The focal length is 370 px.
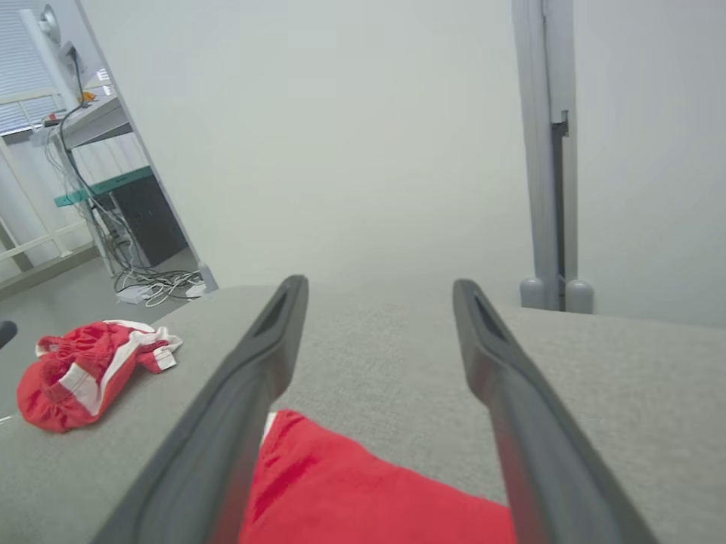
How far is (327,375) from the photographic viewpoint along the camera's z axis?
324mm

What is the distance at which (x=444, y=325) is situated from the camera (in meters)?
0.36

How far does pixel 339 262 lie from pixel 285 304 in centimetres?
75.2

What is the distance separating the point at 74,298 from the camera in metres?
2.09

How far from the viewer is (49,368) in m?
0.40

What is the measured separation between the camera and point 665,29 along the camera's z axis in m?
0.37

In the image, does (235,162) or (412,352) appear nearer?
(412,352)

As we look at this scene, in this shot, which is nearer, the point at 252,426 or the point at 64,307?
the point at 252,426

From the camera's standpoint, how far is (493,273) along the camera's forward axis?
25.30 inches

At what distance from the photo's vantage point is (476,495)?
0.20 meters

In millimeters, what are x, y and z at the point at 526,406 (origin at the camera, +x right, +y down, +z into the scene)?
(31, 26, 68)

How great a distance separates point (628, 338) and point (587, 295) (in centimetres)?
31.9

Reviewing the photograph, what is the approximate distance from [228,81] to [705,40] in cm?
76.5

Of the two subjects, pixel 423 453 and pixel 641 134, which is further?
pixel 641 134

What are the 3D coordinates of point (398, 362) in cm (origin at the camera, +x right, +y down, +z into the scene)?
(3.1, 7.7, 31.6)

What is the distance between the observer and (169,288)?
5.490 feet

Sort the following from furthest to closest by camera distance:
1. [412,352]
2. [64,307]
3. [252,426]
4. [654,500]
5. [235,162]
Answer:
[64,307]
[235,162]
[412,352]
[654,500]
[252,426]

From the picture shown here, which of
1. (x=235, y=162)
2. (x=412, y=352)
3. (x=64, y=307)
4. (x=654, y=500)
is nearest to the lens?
(x=654, y=500)

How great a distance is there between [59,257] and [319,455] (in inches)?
133.92

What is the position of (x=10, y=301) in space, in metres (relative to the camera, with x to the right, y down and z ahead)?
(-2.341, 0.199, 2.472)

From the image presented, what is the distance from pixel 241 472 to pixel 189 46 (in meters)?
0.92

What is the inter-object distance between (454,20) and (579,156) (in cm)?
24.9

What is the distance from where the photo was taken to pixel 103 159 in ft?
7.50
